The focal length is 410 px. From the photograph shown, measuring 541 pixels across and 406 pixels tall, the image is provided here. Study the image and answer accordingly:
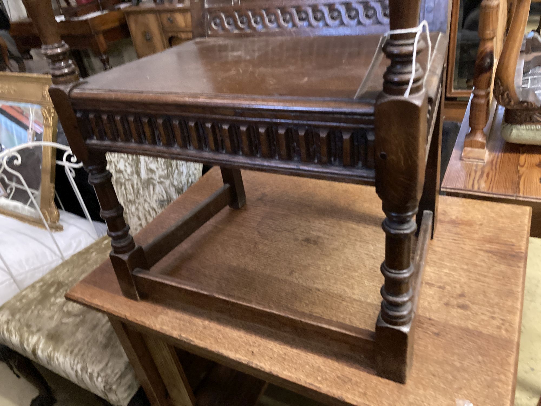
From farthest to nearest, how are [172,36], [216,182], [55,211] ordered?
[172,36]
[55,211]
[216,182]

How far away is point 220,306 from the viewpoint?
71 centimetres

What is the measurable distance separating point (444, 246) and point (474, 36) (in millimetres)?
1332

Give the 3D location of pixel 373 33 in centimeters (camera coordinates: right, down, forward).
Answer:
(18, -30, 72)

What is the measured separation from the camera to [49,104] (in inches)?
61.1

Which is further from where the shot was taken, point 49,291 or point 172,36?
point 172,36

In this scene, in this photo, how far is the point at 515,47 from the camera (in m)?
1.09

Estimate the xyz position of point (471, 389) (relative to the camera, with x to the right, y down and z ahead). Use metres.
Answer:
(0.28, 0.26, 0.57)

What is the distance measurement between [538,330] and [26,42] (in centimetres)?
295

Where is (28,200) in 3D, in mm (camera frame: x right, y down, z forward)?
(-955, -11, 1626)

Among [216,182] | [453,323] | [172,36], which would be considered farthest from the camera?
[172,36]

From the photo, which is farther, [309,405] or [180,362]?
[309,405]

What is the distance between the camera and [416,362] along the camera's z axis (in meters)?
0.61

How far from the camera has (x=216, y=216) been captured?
1.04 metres

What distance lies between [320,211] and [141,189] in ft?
2.44

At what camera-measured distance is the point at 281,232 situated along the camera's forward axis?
935 millimetres

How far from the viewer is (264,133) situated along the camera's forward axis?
0.50 m

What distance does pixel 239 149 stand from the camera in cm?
54

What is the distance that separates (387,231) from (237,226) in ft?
1.78

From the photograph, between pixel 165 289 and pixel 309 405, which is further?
pixel 309 405

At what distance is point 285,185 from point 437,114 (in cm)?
48

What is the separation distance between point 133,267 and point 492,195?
95 centimetres

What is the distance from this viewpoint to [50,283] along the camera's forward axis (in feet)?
4.08
